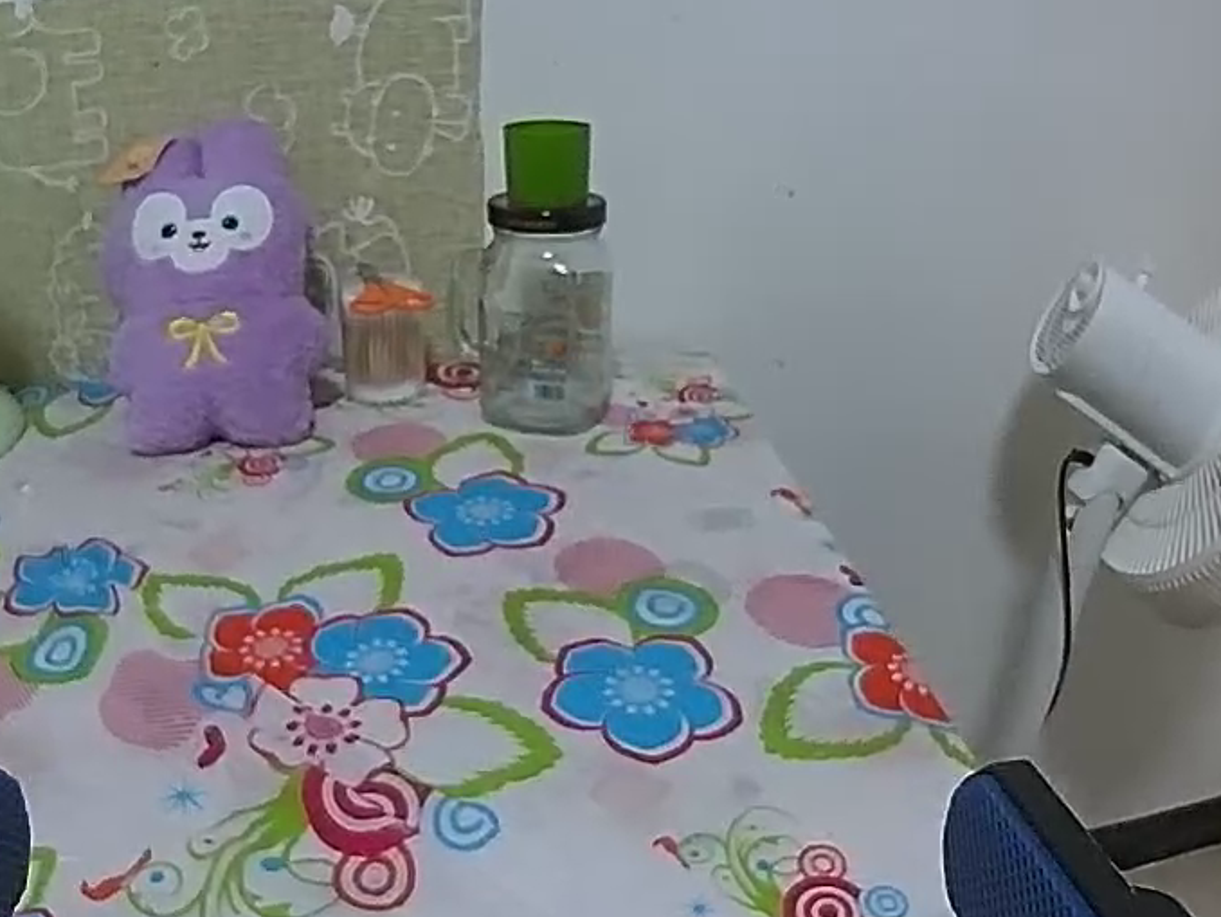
If this image had been mistakenly mirrored left-to-right, on which side of the green lid would the purple plush toy appear, right or left?
Right.
Which would survive longer if the image were gradually cropped from the left: the green lid or the purple plush toy?
The green lid.
